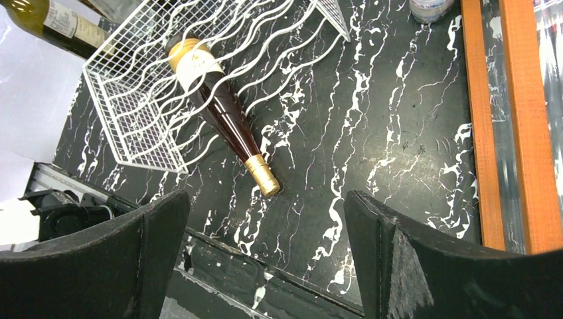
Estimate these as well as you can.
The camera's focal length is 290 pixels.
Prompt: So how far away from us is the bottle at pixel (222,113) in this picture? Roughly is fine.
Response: Roughly 454 millimetres

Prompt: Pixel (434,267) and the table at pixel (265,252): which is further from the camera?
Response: The table at pixel (265,252)

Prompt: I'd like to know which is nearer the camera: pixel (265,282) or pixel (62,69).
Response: Pixel (265,282)

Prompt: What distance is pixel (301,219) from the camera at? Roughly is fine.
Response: Roughly 443 millimetres

